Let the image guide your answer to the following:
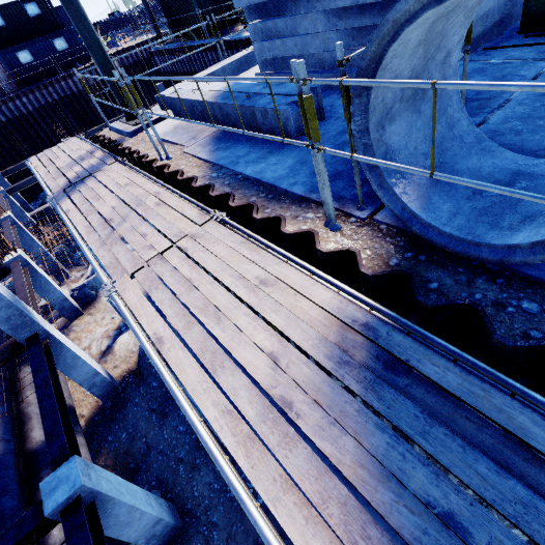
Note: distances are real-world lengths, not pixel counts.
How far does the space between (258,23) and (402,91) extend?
543 centimetres

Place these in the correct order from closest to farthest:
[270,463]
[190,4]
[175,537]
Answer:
[270,463]
[175,537]
[190,4]

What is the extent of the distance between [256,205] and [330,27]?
12.6 feet

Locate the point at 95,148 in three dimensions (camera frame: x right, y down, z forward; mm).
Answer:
(-4195, -2967, 7991)

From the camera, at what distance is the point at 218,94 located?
231 inches

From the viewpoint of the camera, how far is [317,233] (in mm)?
3078

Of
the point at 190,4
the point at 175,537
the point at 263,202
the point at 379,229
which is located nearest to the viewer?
the point at 379,229

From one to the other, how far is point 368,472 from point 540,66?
5.51m

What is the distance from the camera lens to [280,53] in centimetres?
633

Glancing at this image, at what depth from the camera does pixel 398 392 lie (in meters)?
1.99

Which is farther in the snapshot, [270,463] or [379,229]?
[379,229]

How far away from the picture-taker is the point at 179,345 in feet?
9.21

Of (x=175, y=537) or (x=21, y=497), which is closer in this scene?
(x=175, y=537)

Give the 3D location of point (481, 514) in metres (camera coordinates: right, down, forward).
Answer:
(0.94, 1.09, 1.50)

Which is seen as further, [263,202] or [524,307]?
[263,202]

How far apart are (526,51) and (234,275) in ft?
18.3

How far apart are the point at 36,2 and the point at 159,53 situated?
15642 millimetres

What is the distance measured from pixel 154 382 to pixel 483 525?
10.8 meters

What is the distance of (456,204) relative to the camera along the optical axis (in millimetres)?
2575

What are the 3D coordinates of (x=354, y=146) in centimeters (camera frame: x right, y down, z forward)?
(69, -106, 270)

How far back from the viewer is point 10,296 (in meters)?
8.53

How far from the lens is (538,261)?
1.96m

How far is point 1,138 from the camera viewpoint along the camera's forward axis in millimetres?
25556
